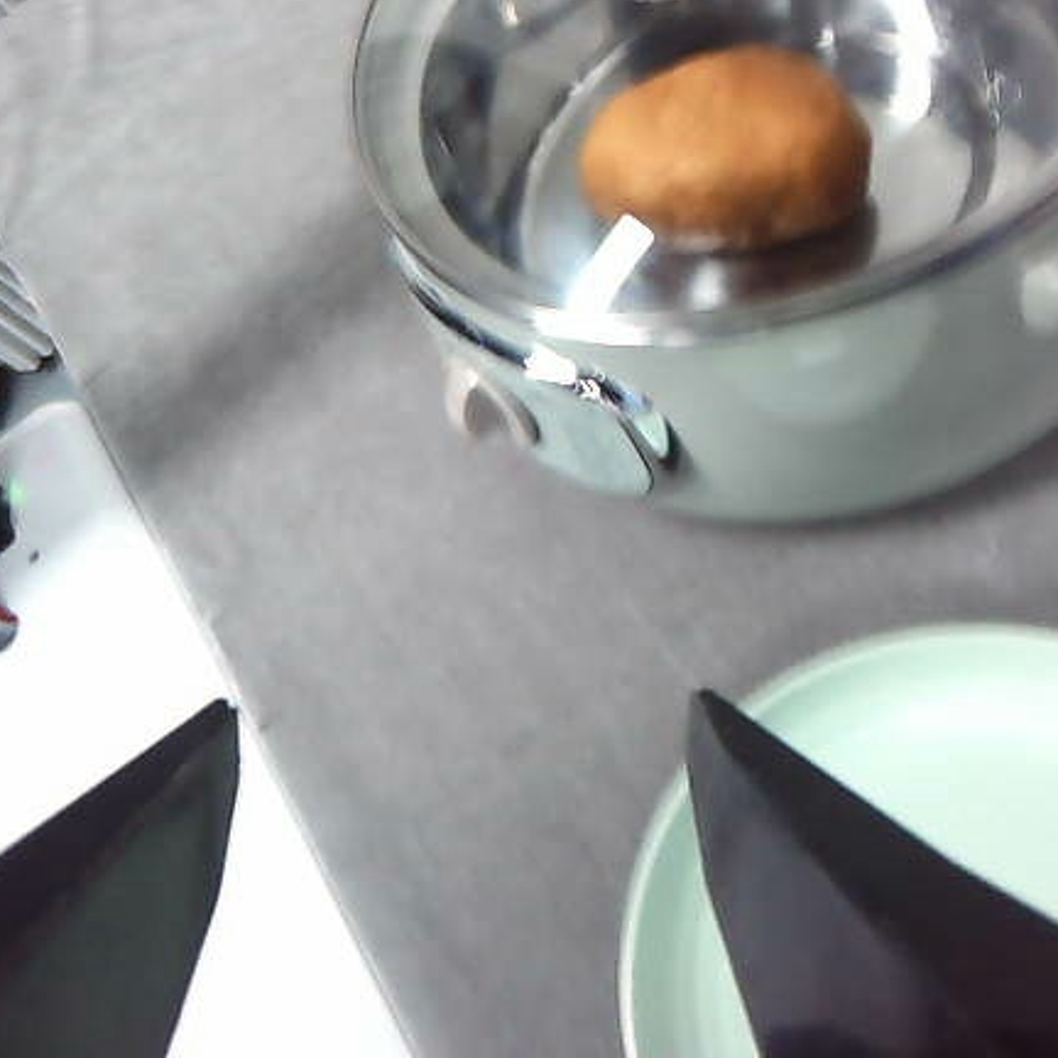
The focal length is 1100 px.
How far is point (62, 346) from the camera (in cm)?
58.5
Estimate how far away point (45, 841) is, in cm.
9.0
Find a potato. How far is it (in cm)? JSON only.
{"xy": [728, 143], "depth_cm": 33.9}
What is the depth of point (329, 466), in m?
0.478
